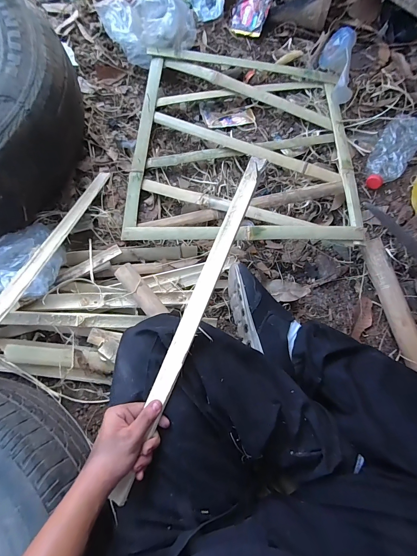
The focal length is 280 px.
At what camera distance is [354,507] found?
39.8cm

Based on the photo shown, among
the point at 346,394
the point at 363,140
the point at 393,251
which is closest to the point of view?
the point at 346,394

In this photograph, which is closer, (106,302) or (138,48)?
(106,302)

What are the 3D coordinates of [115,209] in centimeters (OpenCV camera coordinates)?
(-21.0, -15.5, 64.1)

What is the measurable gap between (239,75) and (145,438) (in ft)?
2.82

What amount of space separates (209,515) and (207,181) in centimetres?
62.5

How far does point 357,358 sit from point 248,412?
0.739 feet

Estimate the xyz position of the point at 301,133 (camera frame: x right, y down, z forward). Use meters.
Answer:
(0.233, -0.362, 0.714)

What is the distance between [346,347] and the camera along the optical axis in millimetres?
497

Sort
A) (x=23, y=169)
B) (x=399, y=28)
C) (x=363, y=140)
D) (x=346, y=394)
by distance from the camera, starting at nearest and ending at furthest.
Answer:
(x=346, y=394), (x=23, y=169), (x=363, y=140), (x=399, y=28)

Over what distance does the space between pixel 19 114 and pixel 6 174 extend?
10.1cm

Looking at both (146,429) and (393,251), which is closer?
(146,429)

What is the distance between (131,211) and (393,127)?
0.67 m

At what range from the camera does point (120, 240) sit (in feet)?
2.07

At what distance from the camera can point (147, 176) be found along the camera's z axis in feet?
2.18

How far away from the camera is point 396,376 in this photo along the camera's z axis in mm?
458

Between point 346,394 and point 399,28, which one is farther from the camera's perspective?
point 399,28

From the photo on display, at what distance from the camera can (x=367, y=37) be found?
80.6cm

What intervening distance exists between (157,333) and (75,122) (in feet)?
1.65

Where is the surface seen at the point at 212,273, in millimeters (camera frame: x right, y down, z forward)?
(6, -6, 396)

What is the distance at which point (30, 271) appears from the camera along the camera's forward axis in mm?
509

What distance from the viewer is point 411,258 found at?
0.58 m

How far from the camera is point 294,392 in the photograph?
17.55 inches
